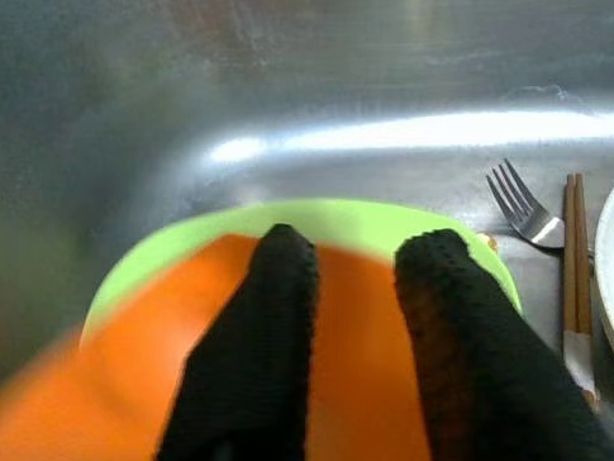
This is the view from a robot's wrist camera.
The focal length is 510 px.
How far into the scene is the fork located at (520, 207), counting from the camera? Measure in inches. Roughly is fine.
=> It's about 12 in away.
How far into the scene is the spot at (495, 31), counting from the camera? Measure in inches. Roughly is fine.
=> It's about 11 in away.
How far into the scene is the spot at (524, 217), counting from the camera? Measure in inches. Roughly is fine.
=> It's about 11 in away.
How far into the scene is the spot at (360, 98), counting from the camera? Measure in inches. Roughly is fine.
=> It's about 13 in away.
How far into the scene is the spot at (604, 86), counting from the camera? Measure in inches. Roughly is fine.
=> It's about 12 in away.
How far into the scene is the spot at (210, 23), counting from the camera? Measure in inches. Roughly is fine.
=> It's about 12 in away.
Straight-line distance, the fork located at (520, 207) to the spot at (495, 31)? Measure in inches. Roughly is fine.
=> approx 4 in
